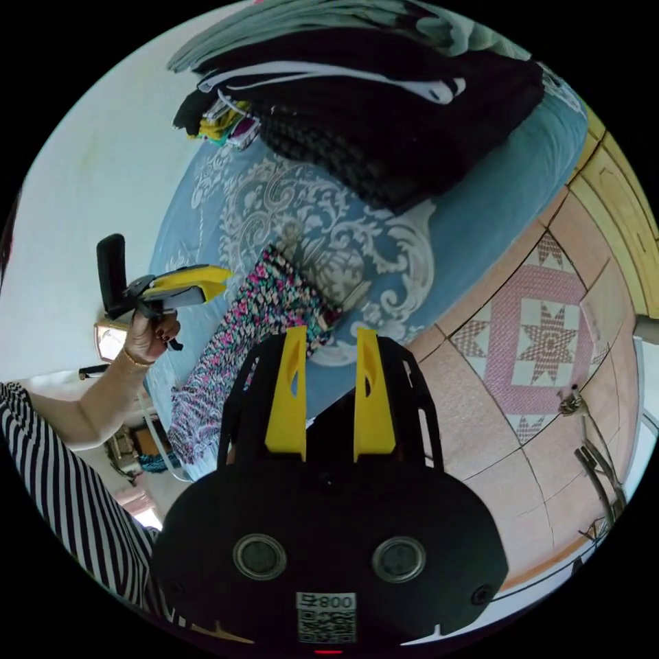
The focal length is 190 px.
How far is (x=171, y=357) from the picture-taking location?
1.507 feet

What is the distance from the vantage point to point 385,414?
0.069 m

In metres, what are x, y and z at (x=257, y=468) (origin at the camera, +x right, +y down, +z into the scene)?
(-0.021, 0.039, 0.047)

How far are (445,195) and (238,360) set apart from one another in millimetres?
290

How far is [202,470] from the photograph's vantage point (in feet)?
1.570

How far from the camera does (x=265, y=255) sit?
0.672 ft

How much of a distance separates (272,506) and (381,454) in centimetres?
3.9

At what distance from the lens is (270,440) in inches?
2.38

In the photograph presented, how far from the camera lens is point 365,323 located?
0.163 m

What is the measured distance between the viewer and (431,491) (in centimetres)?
4.0

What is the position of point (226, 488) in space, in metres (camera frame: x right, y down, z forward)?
(-0.029, 0.043, 0.040)

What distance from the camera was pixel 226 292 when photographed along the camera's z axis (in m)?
0.266

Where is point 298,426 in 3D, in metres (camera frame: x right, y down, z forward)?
(-0.010, 0.033, 0.065)

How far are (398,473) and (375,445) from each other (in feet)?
0.047

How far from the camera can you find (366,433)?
2.49 inches

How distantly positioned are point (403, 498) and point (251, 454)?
49 millimetres
